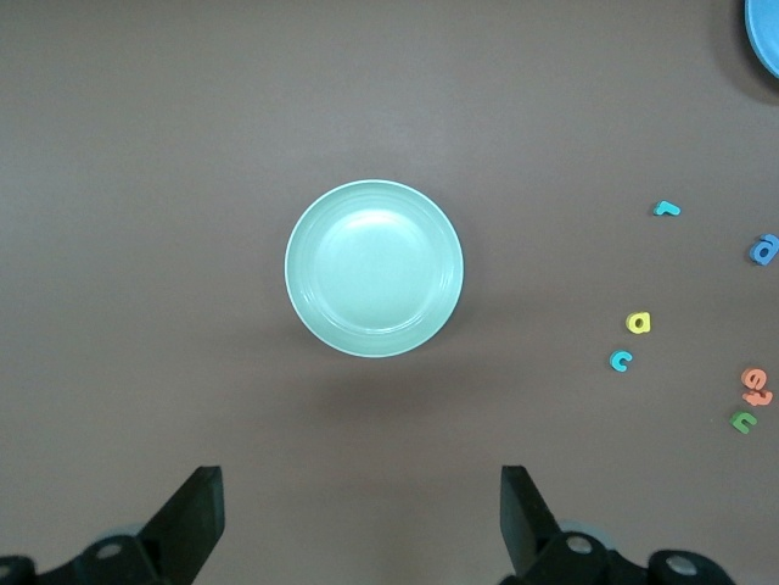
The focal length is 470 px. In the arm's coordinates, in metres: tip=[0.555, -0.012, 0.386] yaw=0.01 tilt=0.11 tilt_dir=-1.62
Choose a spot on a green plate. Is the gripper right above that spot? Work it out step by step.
Green plate: pixel (374, 269)
Spot straight below the gripper: (386, 287)
Offset right in the picture ≈ -0.013 m
Offset up in the picture ≈ 0.020 m
Picture right, in the arm's axes = (cos(yaw), sin(yaw)) = (cos(0.01), sin(0.01)) = (1.000, 0.010)
Picture up, in the arm's axes = (-sin(yaw), cos(yaw)) = (-0.010, 1.000)
Move = offset right * picture right + offset up * picture up = -0.013 * (1.000, 0.010) + 0.020 * (-0.010, 1.000) = (-0.013, 0.020) m
Goal = tip + move = (0.555, -0.012) + (-0.013, 0.020) = (0.542, 0.008) m
Distance to move = sqrt((-0.013)^2 + 0.020^2) = 0.024 m
Lined up (within 0.02 m)? 0.024 >= 0.02, so no
